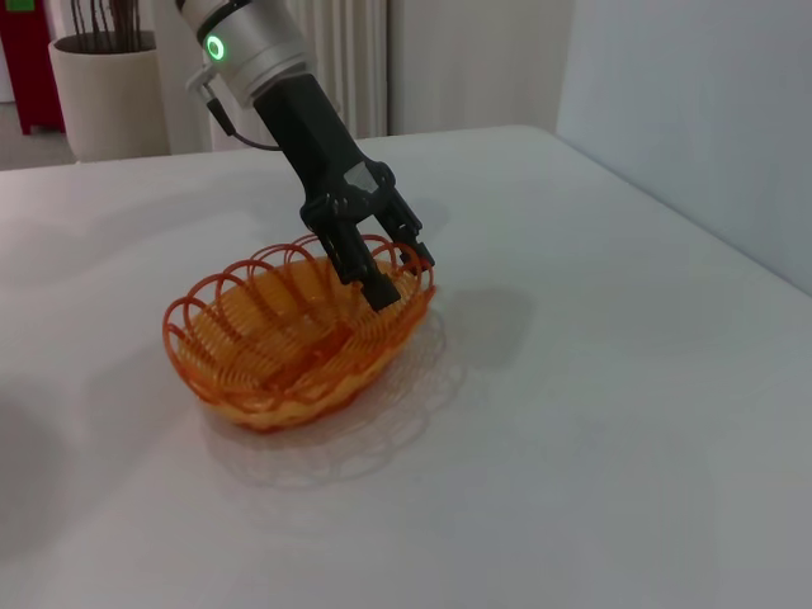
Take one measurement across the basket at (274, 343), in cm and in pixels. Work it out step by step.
Real size ≈ 14.7 cm
Edges: (189, 385), (421, 269)
Apparent size = √((421 - 189)² + (385 - 269)²) = 259 px
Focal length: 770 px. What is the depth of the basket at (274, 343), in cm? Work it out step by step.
Distance = focal length · real size / apparent size = 770 · 14.7 / 259 = 43.7 cm
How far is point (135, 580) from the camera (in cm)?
31.7
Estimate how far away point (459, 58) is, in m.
1.519
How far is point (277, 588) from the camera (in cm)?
31.4
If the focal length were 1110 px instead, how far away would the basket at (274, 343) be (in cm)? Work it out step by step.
Distance = focal length · real size / apparent size = 1110 · 14.7 / 259 = 63.0 cm
